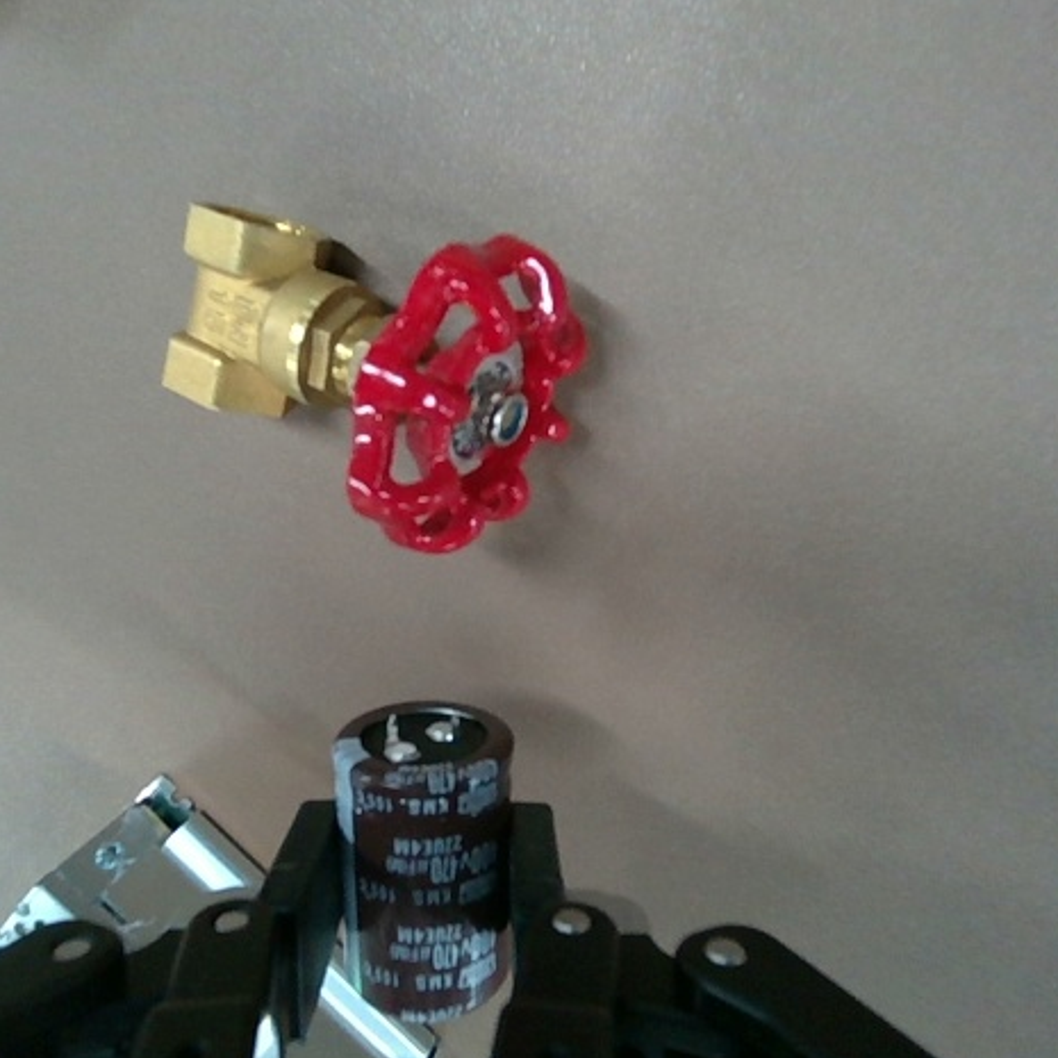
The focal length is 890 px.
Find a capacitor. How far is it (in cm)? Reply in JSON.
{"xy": [419, 849], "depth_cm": 13.8}
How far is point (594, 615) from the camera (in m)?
0.175
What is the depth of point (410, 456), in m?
0.134
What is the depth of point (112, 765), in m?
0.224
